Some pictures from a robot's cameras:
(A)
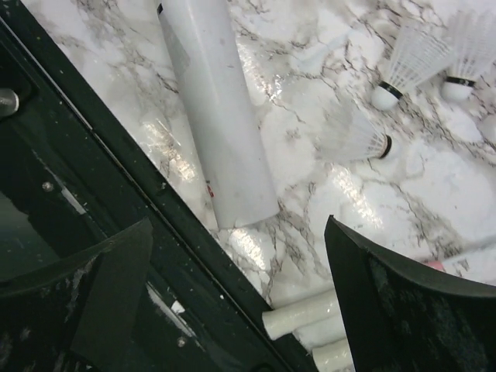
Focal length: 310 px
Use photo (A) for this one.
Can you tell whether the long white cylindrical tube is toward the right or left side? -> right
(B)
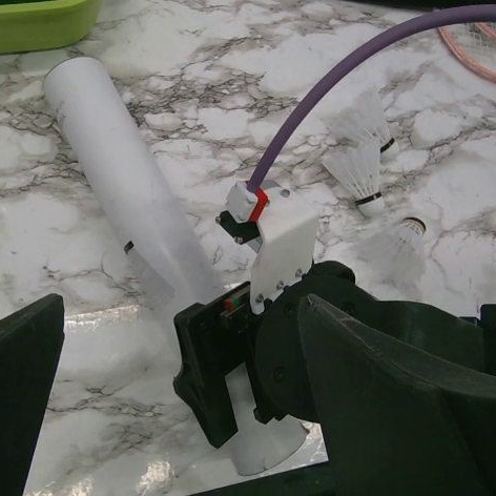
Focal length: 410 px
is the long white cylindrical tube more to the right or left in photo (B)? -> left
